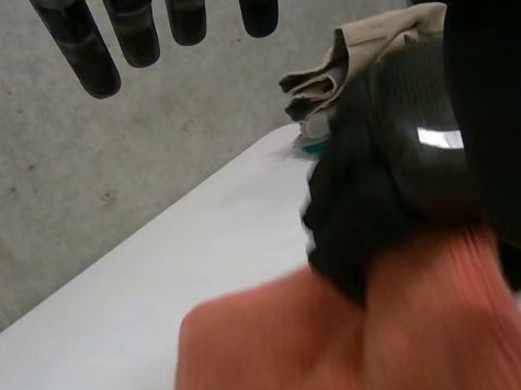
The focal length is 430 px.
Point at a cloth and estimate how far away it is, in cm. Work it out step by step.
Position in the image: (314, 89)
Edge pixels: (291, 118), (416, 5)
Apparent size = √((416 - 291)² + (118 - 5)²) = 169 px
Real size ≈ 23.0 cm
Distance = focal length · real size / apparent size = 430 · 23.0 / 169 = 58.5 cm
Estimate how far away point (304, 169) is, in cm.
65.2
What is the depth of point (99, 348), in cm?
41.7
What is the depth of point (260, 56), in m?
0.972
